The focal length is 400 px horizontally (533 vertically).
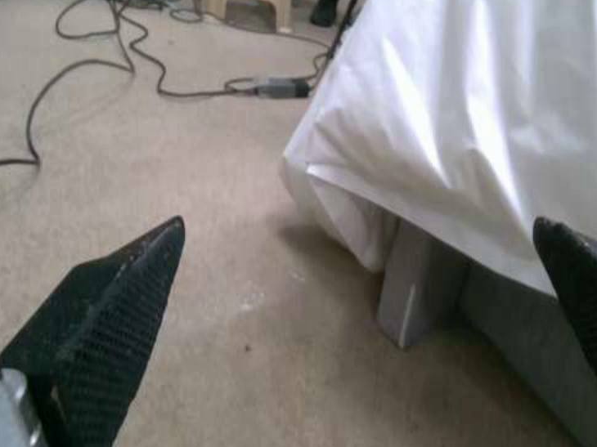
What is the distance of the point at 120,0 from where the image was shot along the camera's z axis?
152.9 cm

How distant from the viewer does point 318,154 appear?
448 millimetres

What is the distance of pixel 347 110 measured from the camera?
0.404 m

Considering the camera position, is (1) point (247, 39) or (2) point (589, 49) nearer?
(2) point (589, 49)

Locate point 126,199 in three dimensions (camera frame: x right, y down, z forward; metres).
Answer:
(-0.293, -0.031, 0.701)

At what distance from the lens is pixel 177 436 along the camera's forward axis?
0.427 m

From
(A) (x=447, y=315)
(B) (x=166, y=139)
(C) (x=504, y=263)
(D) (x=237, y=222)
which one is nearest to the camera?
(C) (x=504, y=263)

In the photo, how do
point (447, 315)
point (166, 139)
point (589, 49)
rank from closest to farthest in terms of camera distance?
point (589, 49) < point (447, 315) < point (166, 139)

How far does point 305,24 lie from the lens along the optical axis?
1.969 metres

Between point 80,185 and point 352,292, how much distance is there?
0.481 m

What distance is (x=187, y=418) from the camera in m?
0.443

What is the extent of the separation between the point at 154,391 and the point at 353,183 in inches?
11.18

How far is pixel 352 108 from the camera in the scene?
39.9 centimetres

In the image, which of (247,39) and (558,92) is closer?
(558,92)

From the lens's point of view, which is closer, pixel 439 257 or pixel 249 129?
pixel 439 257

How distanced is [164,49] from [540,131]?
1217mm

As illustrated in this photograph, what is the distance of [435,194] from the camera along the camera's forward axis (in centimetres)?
36.5

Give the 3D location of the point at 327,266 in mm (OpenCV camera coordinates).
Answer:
(51, 55, 671)

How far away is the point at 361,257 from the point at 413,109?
232mm

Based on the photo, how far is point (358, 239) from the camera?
1.767 ft

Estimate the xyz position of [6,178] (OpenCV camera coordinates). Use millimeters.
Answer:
(-475, -55, 678)

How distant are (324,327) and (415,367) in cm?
13.5

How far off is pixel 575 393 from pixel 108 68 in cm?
113.9
